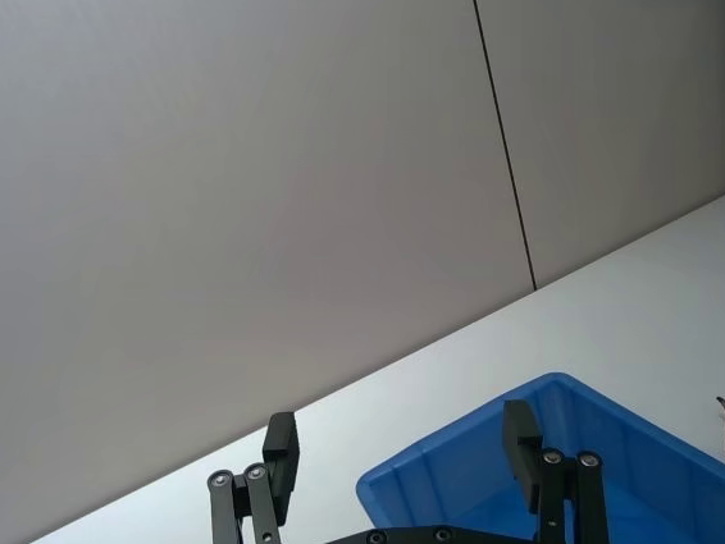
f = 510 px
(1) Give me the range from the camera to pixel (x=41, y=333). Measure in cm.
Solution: ~46.6 cm.
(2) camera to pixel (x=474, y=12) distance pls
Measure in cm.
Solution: ~55.7 cm.
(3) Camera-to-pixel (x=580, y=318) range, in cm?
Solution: ~57.7 cm.
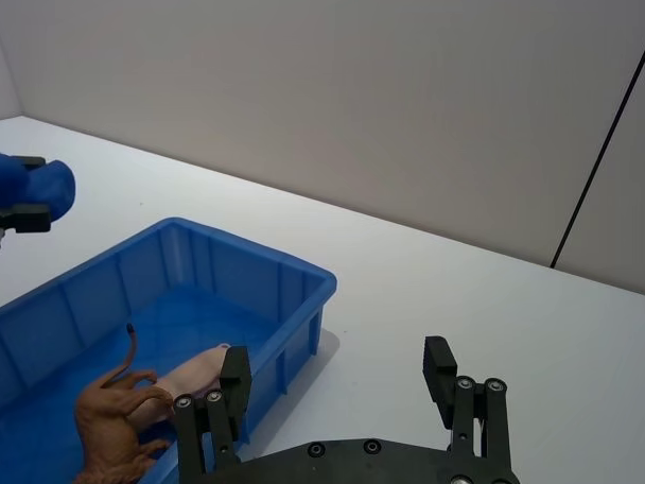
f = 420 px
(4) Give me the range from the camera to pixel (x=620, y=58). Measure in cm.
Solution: ~37.7 cm.
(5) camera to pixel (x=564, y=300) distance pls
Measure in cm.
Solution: ~43.8 cm.
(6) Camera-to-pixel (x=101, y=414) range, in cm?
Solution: ~24.0 cm.
